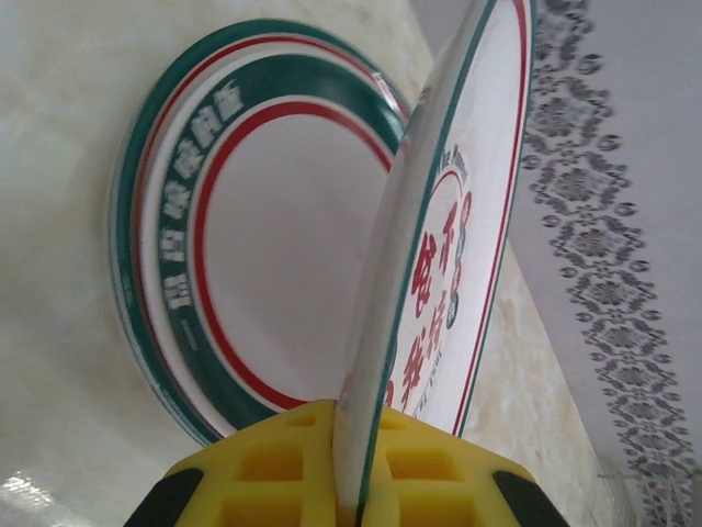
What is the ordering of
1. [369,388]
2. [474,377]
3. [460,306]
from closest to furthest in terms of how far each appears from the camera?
1. [369,388]
2. [460,306]
3. [474,377]

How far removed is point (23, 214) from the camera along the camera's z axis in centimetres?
13.5

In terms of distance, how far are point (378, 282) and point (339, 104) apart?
0.168 meters

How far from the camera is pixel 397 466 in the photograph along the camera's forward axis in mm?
71

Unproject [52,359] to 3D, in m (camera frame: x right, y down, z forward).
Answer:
(-0.094, 0.030, 0.137)

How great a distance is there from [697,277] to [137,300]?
410 mm

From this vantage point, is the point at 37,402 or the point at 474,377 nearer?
the point at 37,402

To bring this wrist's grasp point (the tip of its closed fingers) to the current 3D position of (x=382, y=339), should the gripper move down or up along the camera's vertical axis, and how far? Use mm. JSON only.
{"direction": "up", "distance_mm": 24}

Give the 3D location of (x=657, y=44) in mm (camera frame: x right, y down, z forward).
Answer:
(192, -136, 262)

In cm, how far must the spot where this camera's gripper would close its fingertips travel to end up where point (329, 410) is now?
1.0

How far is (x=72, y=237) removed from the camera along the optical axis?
144 millimetres

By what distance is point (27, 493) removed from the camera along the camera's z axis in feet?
0.428

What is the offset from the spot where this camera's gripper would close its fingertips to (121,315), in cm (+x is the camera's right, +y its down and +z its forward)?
(-6.7, -2.0, 3.5)

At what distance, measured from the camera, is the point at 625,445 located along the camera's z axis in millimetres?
526

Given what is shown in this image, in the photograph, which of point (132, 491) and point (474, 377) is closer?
point (132, 491)

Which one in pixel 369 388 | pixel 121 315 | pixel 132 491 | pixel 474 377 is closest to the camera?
pixel 369 388

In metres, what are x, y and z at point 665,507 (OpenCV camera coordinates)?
(0.429, 0.321, 0.570)

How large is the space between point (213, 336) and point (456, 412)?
118mm

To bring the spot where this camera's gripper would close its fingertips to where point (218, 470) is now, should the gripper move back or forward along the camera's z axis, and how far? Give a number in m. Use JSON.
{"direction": "back", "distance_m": 0.030}

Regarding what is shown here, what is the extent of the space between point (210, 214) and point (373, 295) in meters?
0.113

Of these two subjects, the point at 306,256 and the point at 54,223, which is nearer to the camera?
the point at 54,223

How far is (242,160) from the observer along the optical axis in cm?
17.1

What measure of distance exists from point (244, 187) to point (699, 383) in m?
0.477

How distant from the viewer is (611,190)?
0.333 meters

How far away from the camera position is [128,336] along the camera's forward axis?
12.8cm

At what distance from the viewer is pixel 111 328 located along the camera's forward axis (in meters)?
0.151

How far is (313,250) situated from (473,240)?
72mm
